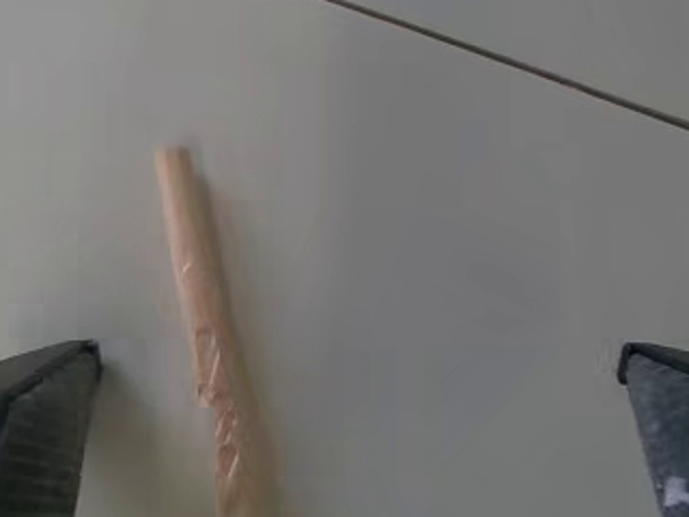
How far from the camera would you say the point at (651, 212) is? Tell me briefly.
Maybe 5.1 inches.
Checking: how far is the pale tan wooden chopstick from my camera right now? Answer in a sentence. If something is missing from the image, reply "missing".
That's 4.1 inches.
Please determine how far apart the point at (95, 70) and the point at (74, 328) are. Tell me briefly.
Just about 1.5 inches.
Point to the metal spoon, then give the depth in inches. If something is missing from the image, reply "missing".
missing
